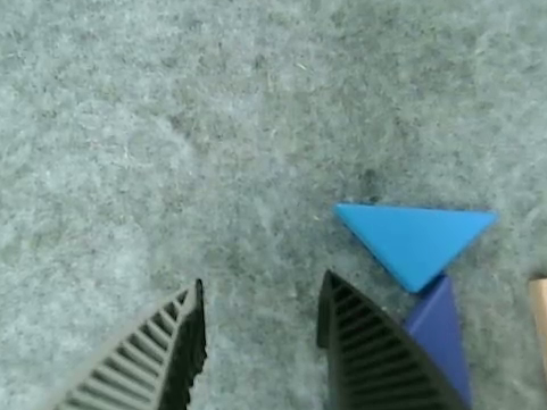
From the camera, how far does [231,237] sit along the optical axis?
0.155 meters

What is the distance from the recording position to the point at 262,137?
0.163 meters

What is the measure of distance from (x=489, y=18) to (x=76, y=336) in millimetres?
165

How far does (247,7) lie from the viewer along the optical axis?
0.565ft

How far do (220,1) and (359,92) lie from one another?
55 millimetres

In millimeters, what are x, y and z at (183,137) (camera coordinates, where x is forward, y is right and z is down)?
(161, -28, -21)

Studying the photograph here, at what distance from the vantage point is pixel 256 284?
0.152 metres

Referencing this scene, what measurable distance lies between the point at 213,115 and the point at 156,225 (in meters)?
0.039

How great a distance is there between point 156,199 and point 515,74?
0.402ft

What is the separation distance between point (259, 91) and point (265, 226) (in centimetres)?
4.4

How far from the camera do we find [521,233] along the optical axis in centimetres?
16.1

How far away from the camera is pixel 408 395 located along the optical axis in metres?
0.087

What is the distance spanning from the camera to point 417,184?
162 millimetres

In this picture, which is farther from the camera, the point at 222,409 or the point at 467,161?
the point at 467,161

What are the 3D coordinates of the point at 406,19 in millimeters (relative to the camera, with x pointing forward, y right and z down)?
(174, 44, -61)

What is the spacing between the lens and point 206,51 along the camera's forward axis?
0.168 m

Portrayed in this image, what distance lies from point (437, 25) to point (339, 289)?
10.2 centimetres

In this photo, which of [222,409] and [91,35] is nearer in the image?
[222,409]

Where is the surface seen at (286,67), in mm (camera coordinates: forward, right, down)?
(168, 4, -44)

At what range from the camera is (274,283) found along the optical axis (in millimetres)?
153
